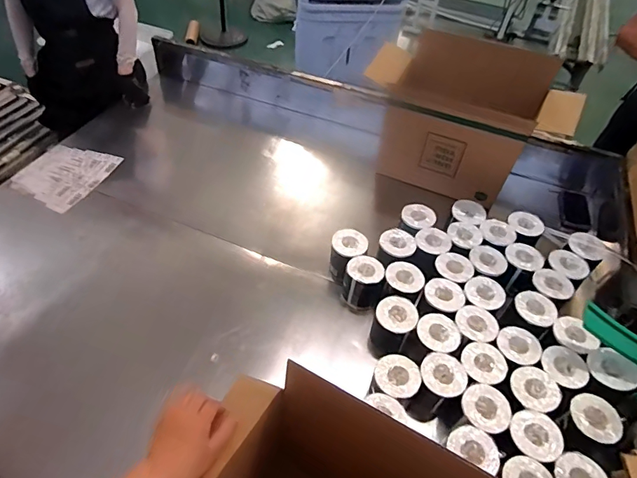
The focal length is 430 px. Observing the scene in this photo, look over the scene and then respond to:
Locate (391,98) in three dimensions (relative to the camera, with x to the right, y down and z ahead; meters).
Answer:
(0.204, -0.398, 1.228)

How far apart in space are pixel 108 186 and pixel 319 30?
1.630 m

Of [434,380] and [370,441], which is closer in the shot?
[370,441]

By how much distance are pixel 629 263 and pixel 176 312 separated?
1124mm

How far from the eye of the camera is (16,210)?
1235 millimetres

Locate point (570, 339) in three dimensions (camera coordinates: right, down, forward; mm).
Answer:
(556, 223, 984)

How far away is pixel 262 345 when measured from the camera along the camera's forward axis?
1064mm

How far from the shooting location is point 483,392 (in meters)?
0.892

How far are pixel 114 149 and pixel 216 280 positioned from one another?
88.6cm

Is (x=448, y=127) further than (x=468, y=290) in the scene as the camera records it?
Yes

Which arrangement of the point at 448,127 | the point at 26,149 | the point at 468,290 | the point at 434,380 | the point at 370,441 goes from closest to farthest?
the point at 370,441 < the point at 434,380 < the point at 468,290 < the point at 448,127 < the point at 26,149

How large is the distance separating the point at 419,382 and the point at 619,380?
0.396 meters

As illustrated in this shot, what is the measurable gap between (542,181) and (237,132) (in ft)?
3.443

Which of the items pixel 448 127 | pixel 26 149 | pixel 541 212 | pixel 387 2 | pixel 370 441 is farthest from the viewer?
pixel 387 2

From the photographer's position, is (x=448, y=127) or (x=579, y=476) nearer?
(x=579, y=476)

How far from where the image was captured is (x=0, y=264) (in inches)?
44.59

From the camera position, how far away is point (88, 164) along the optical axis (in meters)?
1.390

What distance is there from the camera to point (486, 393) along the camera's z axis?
0.891 m

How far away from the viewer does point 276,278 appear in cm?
113.7

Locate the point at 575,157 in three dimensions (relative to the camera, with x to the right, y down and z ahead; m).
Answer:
(0.824, -0.263, 1.431)

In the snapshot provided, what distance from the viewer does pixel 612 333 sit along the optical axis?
0.925 metres

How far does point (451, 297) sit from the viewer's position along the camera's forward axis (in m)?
1.023

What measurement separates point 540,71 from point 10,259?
1530 mm
